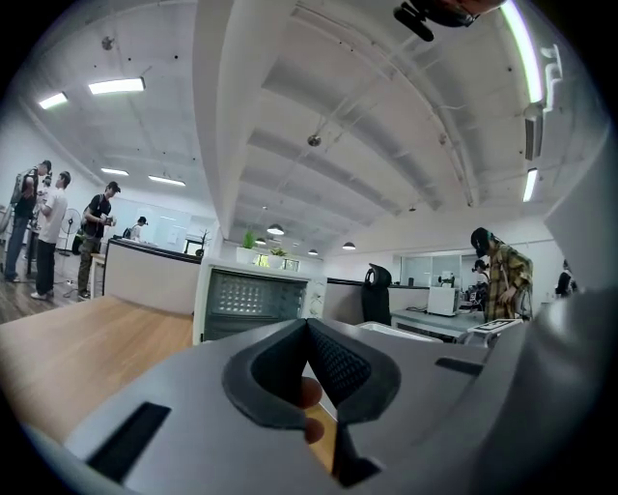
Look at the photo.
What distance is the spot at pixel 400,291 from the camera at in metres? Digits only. 1.28
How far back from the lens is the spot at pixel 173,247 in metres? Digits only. 3.68
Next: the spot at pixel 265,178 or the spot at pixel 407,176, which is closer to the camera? spot at pixel 407,176
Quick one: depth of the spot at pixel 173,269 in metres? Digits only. 0.50
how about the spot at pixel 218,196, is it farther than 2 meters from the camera yes
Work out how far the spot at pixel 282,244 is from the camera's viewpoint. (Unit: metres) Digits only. 6.60
